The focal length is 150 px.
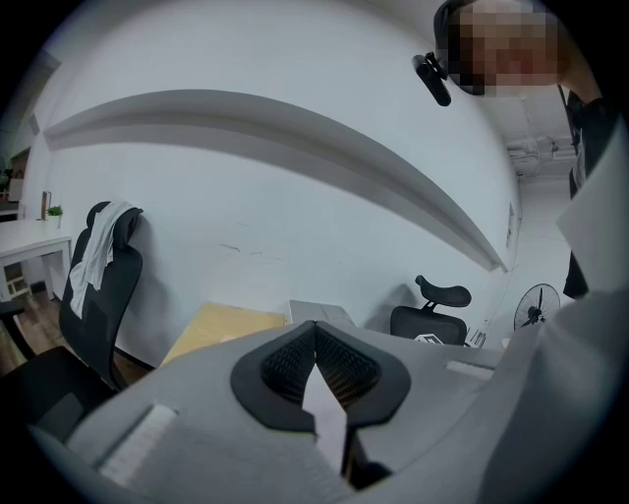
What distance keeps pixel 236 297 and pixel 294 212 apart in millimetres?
442

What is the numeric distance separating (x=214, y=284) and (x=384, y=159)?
0.888 meters

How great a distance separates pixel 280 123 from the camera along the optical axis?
0.458 m

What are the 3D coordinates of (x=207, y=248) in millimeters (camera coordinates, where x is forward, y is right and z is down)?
(520, -435, -8)

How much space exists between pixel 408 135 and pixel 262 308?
0.983 m

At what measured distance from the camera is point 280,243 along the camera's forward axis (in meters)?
0.588

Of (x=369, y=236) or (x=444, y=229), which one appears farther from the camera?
(x=444, y=229)

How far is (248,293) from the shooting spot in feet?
1.940

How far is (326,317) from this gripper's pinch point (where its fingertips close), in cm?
50.4

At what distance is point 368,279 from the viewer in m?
0.722

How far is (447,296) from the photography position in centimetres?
64.4

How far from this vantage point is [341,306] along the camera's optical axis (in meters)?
0.711

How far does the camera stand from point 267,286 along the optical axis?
0.606 metres

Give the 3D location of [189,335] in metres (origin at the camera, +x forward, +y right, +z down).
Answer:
(0.352, -0.409, 0.273)

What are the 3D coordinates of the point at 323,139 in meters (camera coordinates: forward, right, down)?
(0.516, 0.032, -0.450)

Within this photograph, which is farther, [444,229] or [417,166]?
[444,229]

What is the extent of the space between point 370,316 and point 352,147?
0.850 meters

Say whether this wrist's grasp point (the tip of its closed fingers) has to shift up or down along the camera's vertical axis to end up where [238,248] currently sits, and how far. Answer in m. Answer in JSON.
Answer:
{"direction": "up", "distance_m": 0.062}

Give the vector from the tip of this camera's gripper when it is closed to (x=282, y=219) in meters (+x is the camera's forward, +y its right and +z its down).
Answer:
(0.462, -0.140, -0.179)

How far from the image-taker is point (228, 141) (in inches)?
18.16

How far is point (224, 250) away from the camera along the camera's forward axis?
21.20 inches

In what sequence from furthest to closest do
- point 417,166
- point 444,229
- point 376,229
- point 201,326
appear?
point 444,229, point 376,229, point 417,166, point 201,326

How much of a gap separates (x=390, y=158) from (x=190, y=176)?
81.2cm

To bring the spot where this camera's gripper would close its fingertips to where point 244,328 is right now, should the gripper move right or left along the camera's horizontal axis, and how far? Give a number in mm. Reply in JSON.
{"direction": "left", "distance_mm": 277}

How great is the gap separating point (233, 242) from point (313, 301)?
1.419 ft

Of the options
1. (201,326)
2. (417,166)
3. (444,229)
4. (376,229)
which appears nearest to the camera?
(201,326)
